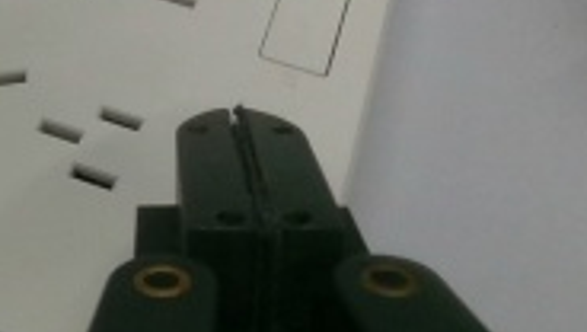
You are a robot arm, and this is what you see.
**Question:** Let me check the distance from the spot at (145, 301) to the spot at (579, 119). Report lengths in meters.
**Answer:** Around 0.136 m.

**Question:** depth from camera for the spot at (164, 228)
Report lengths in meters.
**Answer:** Around 0.087 m.

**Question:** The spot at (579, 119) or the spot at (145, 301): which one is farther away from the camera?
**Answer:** The spot at (579, 119).

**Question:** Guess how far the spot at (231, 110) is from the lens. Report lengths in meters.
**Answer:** Around 0.128 m.

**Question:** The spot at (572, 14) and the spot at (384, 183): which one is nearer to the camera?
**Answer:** The spot at (384, 183).

